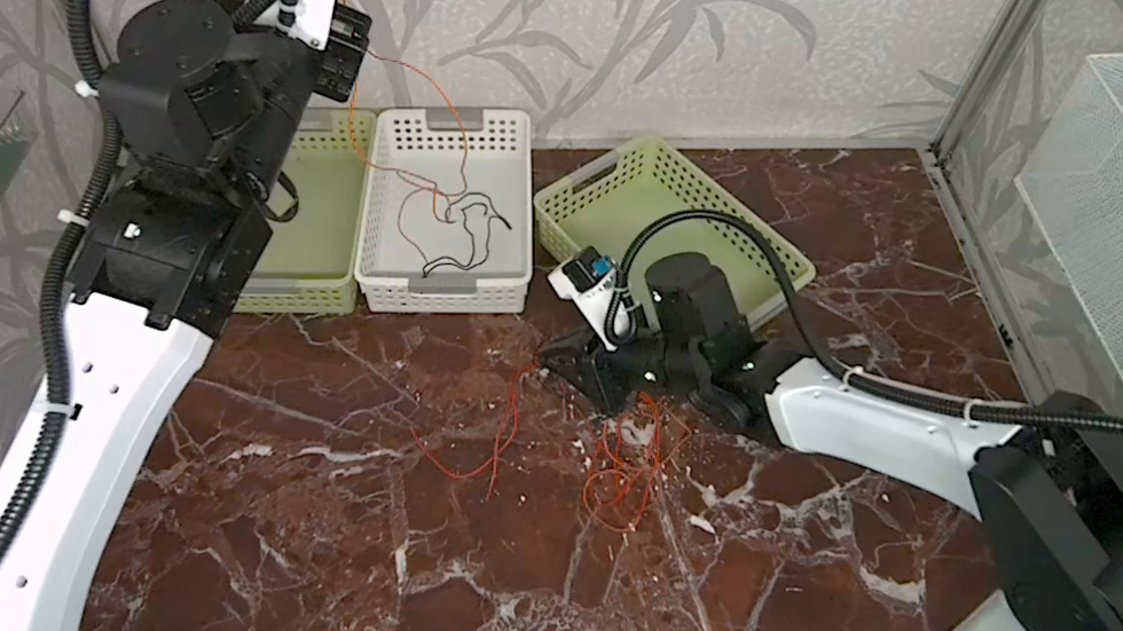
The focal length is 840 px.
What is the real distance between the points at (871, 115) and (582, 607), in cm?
82.7
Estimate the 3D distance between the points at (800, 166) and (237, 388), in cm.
82.5
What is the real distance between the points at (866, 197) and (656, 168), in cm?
30.3
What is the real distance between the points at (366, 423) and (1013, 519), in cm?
66.6
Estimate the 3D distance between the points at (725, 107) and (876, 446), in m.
0.744
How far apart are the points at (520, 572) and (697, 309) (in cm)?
35.8
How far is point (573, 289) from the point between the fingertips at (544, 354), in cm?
11.5
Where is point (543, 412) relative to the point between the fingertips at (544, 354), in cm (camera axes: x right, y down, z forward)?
0.3, 8.2, 9.5
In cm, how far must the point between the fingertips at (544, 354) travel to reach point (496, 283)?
14.7
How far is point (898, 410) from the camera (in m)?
0.558
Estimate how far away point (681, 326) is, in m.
0.716
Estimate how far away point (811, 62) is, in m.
1.180
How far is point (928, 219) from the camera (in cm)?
116.0
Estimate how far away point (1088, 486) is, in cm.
51.4
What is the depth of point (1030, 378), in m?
1.040
